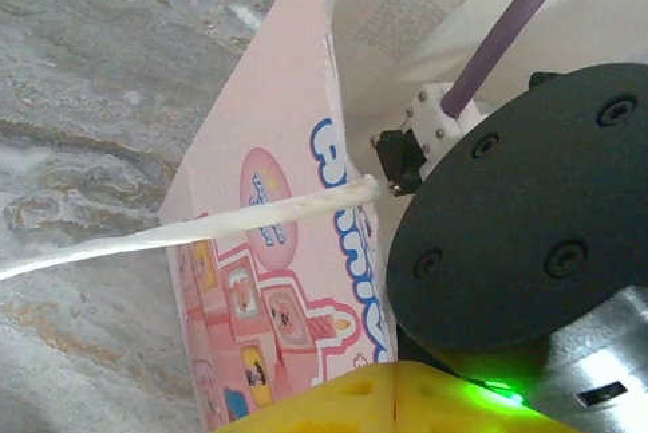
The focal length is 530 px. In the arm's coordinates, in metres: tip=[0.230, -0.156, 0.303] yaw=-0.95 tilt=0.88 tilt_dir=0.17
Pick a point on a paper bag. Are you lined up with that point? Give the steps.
Paper bag: pixel (291, 308)
Spot straight below the gripper: (392, 394)
Gap right in the image ≈ 0.001 m
Gap up in the image ≈ 0.022 m
Image right, in the arm's axes = (cos(yaw), sin(yaw)) = (cos(-0.95), sin(-0.95)) = (0.582, -0.813)
Image up, in the arm's axes = (-sin(yaw), cos(yaw)) = (0.813, 0.582)
Move = gap right · image right + gap up · image up = 0.001 · (0.582, -0.813) + 0.022 · (0.813, 0.582) = (0.018, 0.012) m
New position = tip + move = (0.230, -0.156) + (0.018, 0.012) = (0.248, -0.144) m
Distance to move = √(0.018² + 0.012²) = 0.022 m
Lined up (within 0.02 m)? 0.022 ≥ 0.02, so no
